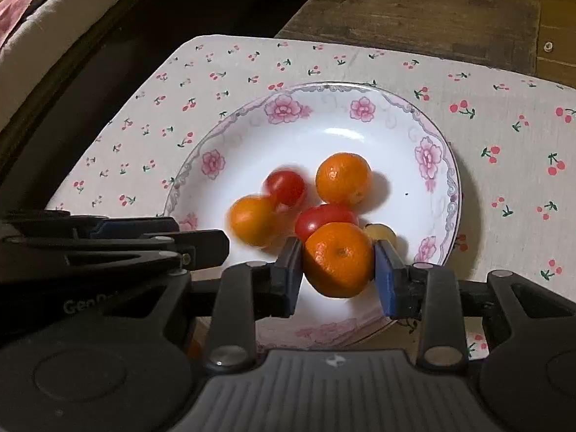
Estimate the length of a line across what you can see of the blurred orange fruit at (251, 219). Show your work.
Physical size ≈ 3.1 cm
Edges: (245, 196), (260, 247)
Apparent size = √((260 - 245)² + (247 - 196)²) = 53 px
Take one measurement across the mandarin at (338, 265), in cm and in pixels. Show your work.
Physical size ≈ 3.0 cm
Edges: (338, 222), (338, 298)
Apparent size = 298 - 222 = 76 px
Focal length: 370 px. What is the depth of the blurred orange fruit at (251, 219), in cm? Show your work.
Distance = focal length × physical size / apparent size = 370 × 3.1 / 53 = 21.6 cm
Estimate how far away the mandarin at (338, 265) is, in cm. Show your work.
Distance = focal length × physical size / apparent size = 370 × 3.0 / 76 = 14.6 cm
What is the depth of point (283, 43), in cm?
35.4
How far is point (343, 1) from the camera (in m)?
0.409
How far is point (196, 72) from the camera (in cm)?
36.9
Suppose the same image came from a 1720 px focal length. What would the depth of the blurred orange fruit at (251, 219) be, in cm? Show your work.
Distance = focal length × physical size / apparent size = 1720 × 3.1 / 53 = 100.6 cm
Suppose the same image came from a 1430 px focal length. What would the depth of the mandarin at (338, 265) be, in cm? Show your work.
Distance = focal length × physical size / apparent size = 1430 × 3.0 / 76 = 56.4 cm
